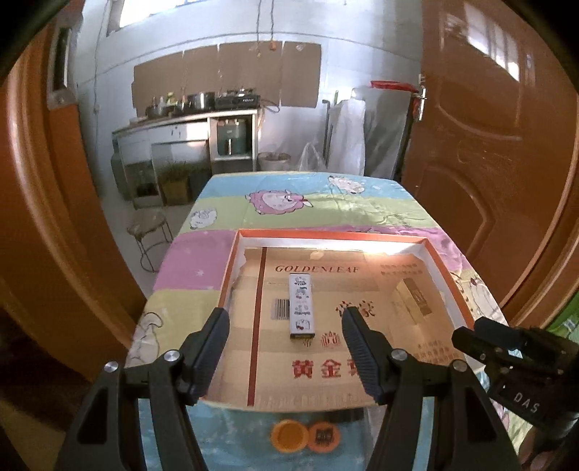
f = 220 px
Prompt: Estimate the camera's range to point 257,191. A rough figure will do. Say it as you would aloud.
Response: four hundred seventy-six millimetres

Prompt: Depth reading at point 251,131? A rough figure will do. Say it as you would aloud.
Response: one thousand four hundred forty-six millimetres

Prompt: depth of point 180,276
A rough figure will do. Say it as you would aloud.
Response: two hundred seventy-four millimetres

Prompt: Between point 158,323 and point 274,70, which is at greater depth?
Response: point 274,70

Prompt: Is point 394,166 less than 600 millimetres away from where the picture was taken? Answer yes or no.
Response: no

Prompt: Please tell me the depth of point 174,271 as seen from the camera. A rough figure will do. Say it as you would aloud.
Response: two hundred eighty millimetres

